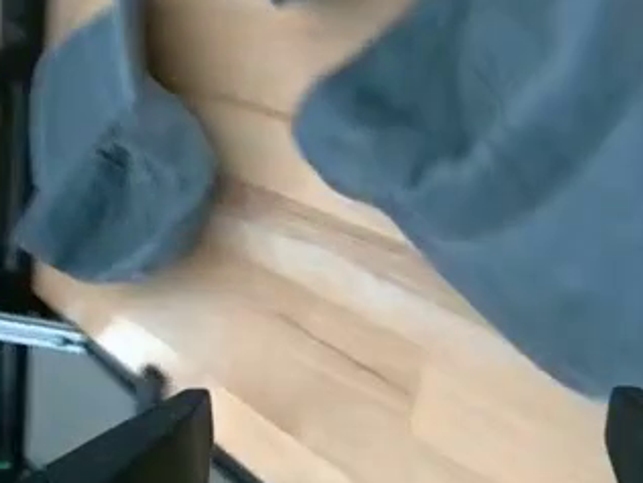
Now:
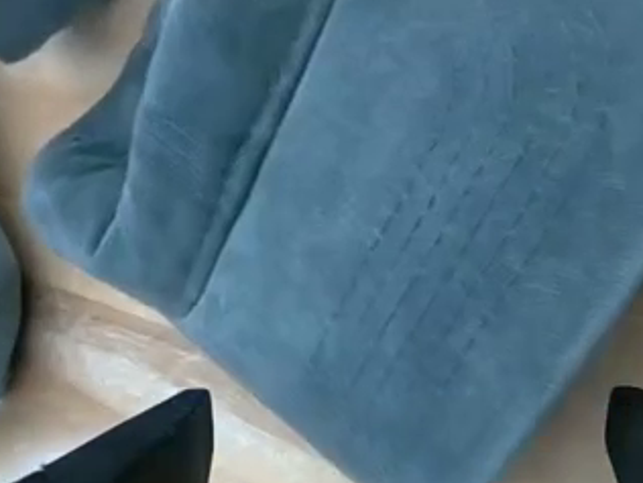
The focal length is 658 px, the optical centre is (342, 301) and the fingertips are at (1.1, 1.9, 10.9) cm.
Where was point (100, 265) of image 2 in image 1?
[418, 203]
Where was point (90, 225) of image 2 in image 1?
[404, 170]
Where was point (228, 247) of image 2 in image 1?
[530, 220]
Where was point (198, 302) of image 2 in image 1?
[482, 239]
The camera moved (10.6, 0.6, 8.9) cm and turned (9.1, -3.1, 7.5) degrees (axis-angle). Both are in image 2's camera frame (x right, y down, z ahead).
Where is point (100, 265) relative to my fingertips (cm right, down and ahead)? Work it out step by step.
Match in image 1: (418, 203)
Lens distortion: small
With the camera's turn undone = (418, 203) rotated by (-9.1, 3.1, -7.5) degrees = (447, 296)
Shift in x = 447 - 100 = 347 px
Pixels from centre = 447 - 342 = 105 px
Depth = (focal length * move right - pixels from centre * move ahead) / shift = (658 * 10.6 - 105 * 8.9) / 347 = (6974.8 - 934.5) / 347 = 6040.3 / 347 = 17.4 cm
Right of the camera = (x - centre x) * depth / focal length = (100 - 342) * 17.4 / 658 = -6.4 cm
Down from the camera = (y - centre y) * depth / focal length = (265 - 301) * 17.4 / 658 = -1.0 cm
From the fingertips = (right, down, depth) - fingertips = (-6.4, -1.0, 17.4) - (1.1, 1.9, 10.9) = (-7.5, -2.9, 6.5) cm
Between the fingers? no
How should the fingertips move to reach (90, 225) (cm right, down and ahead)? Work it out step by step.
Match in image 1: (404, 170)
Lens distortion: small
With the camera's turn undone = (404, 170) rotated by (-9.1, 3.1, -7.5) degrees = (428, 266)
Shift in x = 428 - 90 = 338 px
Pixels from centre = 428 - 342 = 86 px
Depth = (focal length * move right - pixels from centre * move ahead) / shift = (658 * 10.6 - 86 * 8.9) / 338 = (6974.8 - 765.4) / 338 = 6209.4 / 338 = 18.4 cm
Right of the camera = (x - centre x) * depth / focal length = (90 - 342) * 18.4 / 658 = -7.0 cm
Down from the camera = (y - centre y) * depth / focal length = (225 - 301) * 18.4 / 658 = -2.1 cm
From the fingertips = (right, down, depth) - fingertips = (-7.0, -2.1, 18.4) - (1.1, 1.9, 10.9) = (-8.1, -4.0, 7.5) cm
Between the fingers? no
